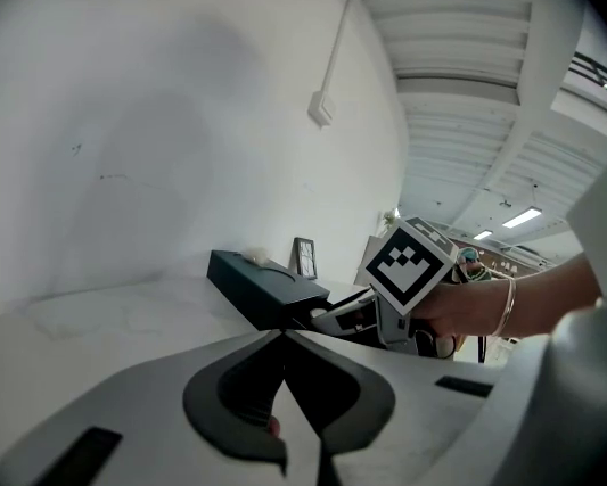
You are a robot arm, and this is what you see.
Estimate the distance from the camera to pixel x=279, y=272. Measure in inches. Tell me briefly. -> Roughly 14.5 in from the viewpoint.
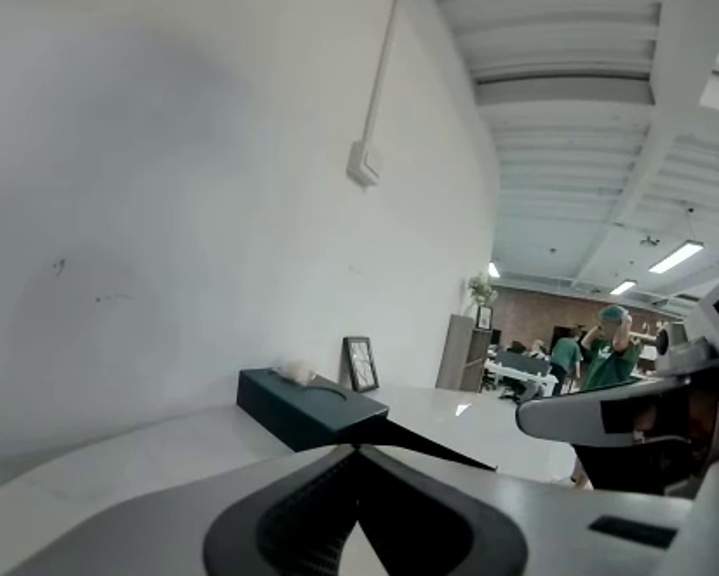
Estimate the distance from the camera to pixel x=526, y=326. Measure in inches. Tell me briefly. -> Roughly 187.3 in from the viewpoint.
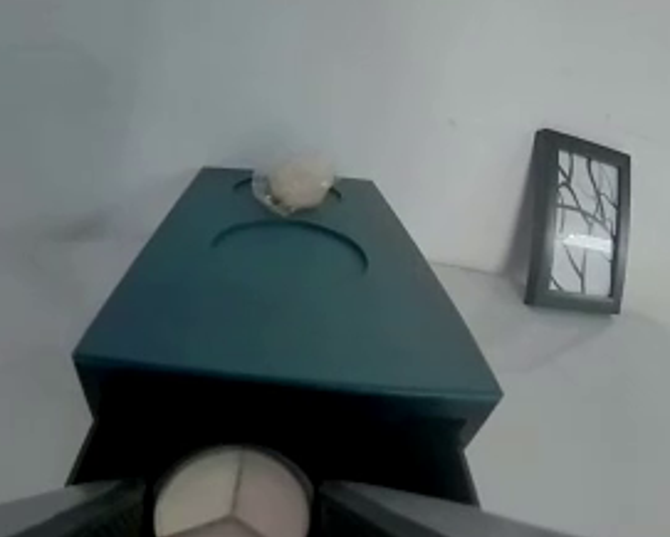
Estimate the distance from the camera to pixel x=555, y=258. Measure in inches. Tell me briefly. -> Roughly 13.0 in from the viewpoint.
